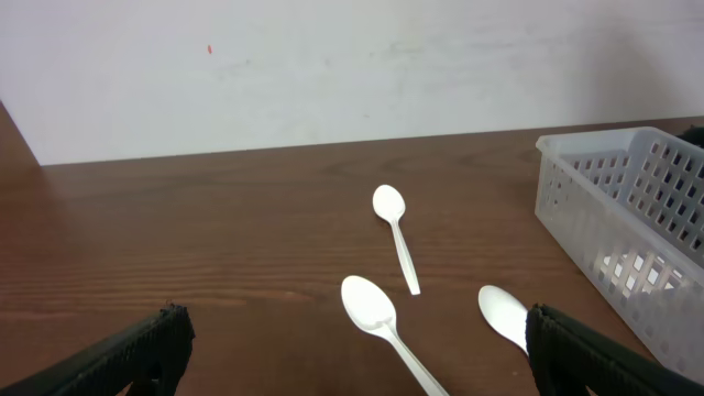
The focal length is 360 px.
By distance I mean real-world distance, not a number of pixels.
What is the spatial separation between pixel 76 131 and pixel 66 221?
0.683 feet

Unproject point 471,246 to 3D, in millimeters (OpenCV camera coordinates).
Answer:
(120, 49, 367)

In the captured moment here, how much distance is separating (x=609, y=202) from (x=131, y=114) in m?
0.649

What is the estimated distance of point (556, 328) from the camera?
0.262 feet

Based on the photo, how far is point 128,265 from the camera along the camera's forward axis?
14.99 inches

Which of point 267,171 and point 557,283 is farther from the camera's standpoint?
point 267,171

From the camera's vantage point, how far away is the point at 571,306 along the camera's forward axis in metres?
0.296

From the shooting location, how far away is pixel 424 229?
0.398 m

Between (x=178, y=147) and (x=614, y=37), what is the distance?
27.68 inches

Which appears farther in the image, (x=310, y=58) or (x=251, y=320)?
(x=310, y=58)

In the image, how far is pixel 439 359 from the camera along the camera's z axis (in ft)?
0.868

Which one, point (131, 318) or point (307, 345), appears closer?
point (307, 345)

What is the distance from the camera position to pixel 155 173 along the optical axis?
56.8cm

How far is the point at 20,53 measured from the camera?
20.76 inches

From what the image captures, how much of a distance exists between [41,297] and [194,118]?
1.071ft

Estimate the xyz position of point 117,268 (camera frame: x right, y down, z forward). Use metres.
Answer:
(-0.253, 0.074, 0.377)

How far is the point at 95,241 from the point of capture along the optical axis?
16.63 inches

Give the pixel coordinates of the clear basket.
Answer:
[627,209]
